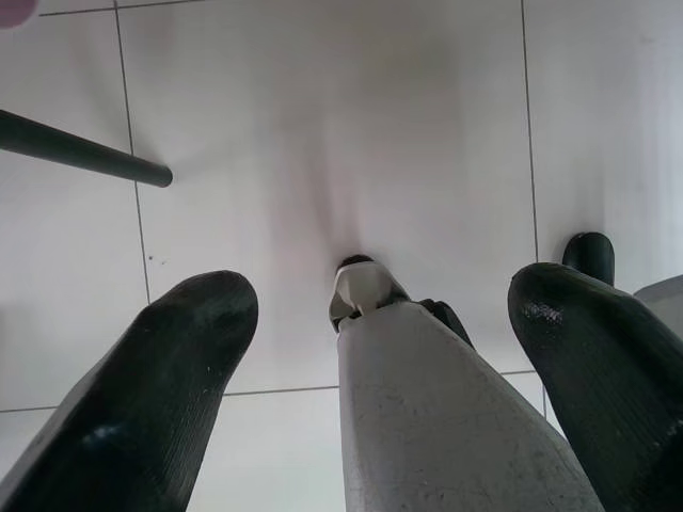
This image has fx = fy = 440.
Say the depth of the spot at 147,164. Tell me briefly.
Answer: About 22.1 inches from the camera.
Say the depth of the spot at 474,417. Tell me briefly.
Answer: About 4.8 inches from the camera.
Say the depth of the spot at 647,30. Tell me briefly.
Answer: About 23.1 inches from the camera.
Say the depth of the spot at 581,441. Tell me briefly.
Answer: About 3.1 inches from the camera.
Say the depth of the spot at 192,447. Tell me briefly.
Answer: About 2.9 inches from the camera.
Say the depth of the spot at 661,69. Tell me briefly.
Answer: About 23.3 inches from the camera.
